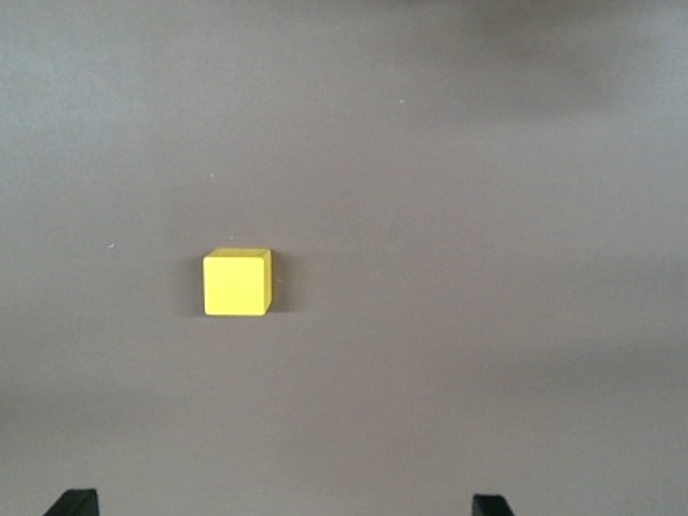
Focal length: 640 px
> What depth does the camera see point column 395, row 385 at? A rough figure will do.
580 mm
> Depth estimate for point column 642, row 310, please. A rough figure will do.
563 mm
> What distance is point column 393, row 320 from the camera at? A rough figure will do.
569 mm
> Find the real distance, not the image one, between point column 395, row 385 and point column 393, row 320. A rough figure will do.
62 mm
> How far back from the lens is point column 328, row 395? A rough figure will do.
583 mm
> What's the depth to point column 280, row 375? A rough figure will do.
581 mm
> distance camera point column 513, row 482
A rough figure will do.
595 mm
